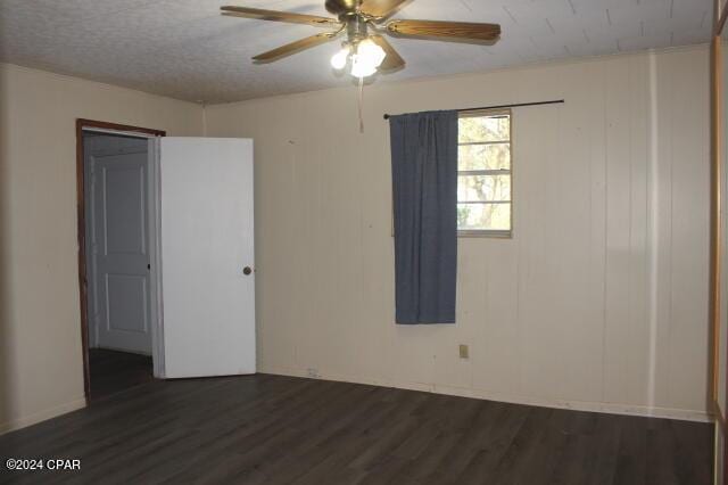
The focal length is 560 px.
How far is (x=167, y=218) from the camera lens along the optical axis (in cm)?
483

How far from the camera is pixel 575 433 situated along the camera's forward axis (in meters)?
3.55

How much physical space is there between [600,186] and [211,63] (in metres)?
2.83

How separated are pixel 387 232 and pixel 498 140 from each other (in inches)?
44.2

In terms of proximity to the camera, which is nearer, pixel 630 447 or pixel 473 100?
pixel 630 447

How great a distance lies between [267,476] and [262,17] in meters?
2.30

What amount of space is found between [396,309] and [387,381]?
2.06 ft

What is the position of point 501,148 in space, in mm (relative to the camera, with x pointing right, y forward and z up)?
(1027, 4219, 703)

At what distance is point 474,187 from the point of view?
4293mm

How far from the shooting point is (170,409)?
4.12 m

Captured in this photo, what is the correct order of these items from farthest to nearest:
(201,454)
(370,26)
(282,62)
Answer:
(282,62) → (201,454) → (370,26)

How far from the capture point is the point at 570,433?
11.7 feet

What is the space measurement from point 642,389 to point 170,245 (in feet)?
12.5

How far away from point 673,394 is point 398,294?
2.01 m

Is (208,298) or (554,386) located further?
(208,298)

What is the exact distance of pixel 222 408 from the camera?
13.5ft

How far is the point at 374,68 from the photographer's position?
8.00 ft

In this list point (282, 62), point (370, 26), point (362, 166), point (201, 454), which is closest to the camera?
point (370, 26)

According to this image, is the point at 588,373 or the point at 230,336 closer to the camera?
the point at 588,373

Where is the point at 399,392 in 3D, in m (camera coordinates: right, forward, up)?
(0.28, 4.44, -1.18)

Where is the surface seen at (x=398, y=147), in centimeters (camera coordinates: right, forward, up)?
(27, 442, 75)

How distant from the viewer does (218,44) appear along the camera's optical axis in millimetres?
3514

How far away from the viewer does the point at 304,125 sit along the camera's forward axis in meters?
4.89
